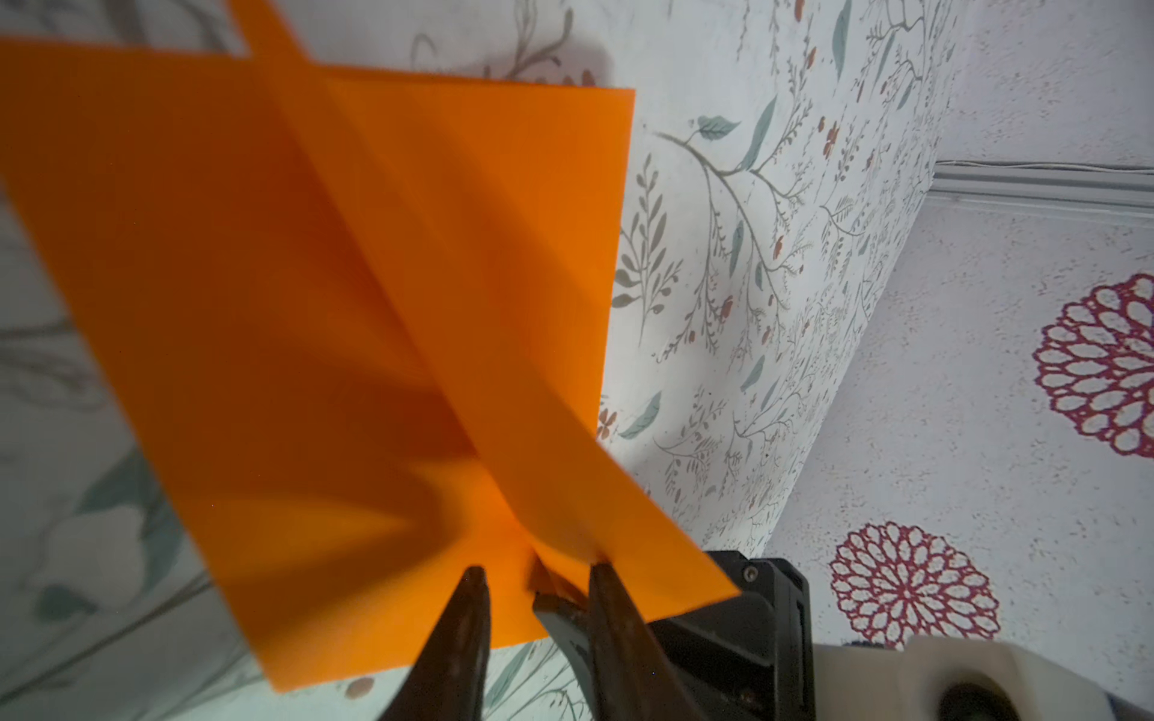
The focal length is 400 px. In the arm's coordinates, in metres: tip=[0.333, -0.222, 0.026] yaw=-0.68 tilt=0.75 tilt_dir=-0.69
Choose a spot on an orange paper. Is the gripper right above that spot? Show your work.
Orange paper: at (314, 281)
Where the gripper would land: (485, 533)
Offset right in the image: about -0.025 m
Offset up in the image: about 0.070 m
Image right, in the arm's axes = (cos(yaw), sin(yaw)) = (cos(-0.68), sin(-0.68)) = (0.778, -0.629)
Image up, in the arm's axes = (-sin(yaw), cos(yaw)) = (0.629, 0.778)
Move = offset right * image right + offset up * image up = -0.025 * (0.778, -0.629) + 0.070 * (0.629, 0.778) = (0.025, 0.070) m
New position = tip + move = (0.333, -0.222) + (0.025, 0.070) = (0.358, -0.152) m
Length of the move = sqrt(0.025^2 + 0.070^2) = 0.074 m
Lined up (within 0.02 m)? 0.074 >= 0.02, so no
